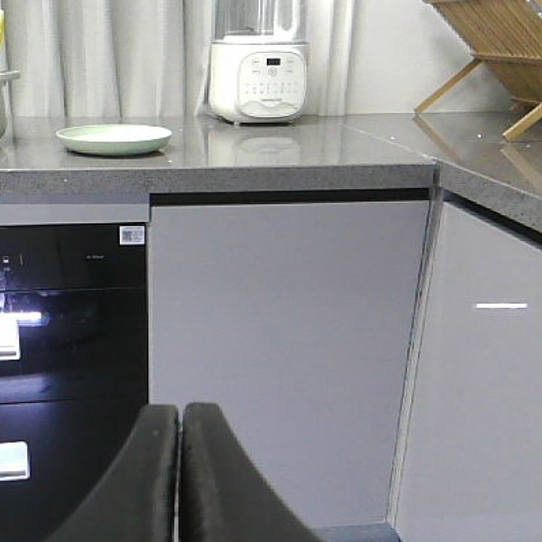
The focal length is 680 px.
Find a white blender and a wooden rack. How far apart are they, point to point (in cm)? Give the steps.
White blender: at (259, 46), depth: about 140.8 cm
Wooden rack: at (514, 30), depth: about 132.9 cm
Difference across the image: about 48.5 cm
Depth difference = 140.8 - 132.9 = 7.9 cm
Total distance = sqrt(difference across the image^2 + depth difference^2) = sqrt(48.5^2 + 7.9^2) = 49.1 cm
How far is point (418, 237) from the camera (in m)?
1.129
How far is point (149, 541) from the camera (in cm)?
7.5
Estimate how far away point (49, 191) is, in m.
1.024
